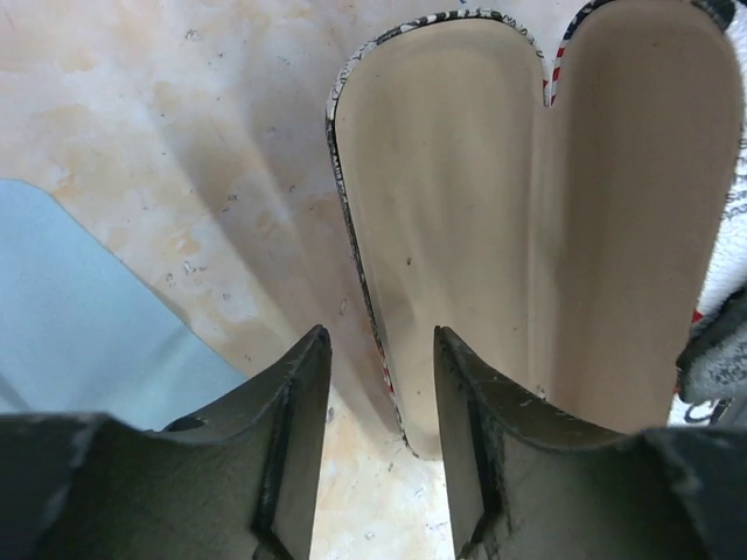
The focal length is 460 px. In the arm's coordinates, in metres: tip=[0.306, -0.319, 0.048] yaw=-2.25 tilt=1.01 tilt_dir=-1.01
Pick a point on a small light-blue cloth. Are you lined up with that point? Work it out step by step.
Small light-blue cloth: pixel (91, 343)
Spot straight below the gripper: (376, 338)
Offset right in the picture ≈ -0.085 m
Offset up in the picture ≈ -0.001 m
Picture right, in the arm's axes = (cos(yaw), sin(yaw)) = (cos(-2.25), sin(-2.25)) = (-0.628, -0.778)
Picture up, in the arm's axes = (-sin(yaw), cos(yaw)) = (0.778, -0.628)
Move = offset right * picture right + offset up * picture up = -0.085 * (-0.628, -0.778) + (-0.001) * (0.778, -0.628) = (0.053, 0.067) m
New position = tip + move = (0.306, -0.319) + (0.053, 0.067) = (0.359, -0.252) m
Distance to move = sqrt(0.053^2 + 0.067^2) = 0.085 m
Lined up (within 0.02 m)? 0.085 >= 0.02, so no
